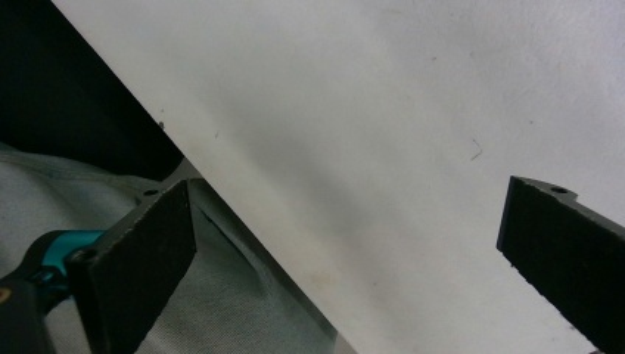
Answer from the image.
The surface at (522, 46) sits 11.2 centimeters from the camera.
Between the surface at (518, 37) and the surface at (211, 154), the nearer to the camera turns out to be the surface at (518, 37).
From the look of it, the surface at (264, 127) is 13.2 centimeters from the camera.
From the look of it, the surface at (395, 47) is 11.8 centimeters from the camera.
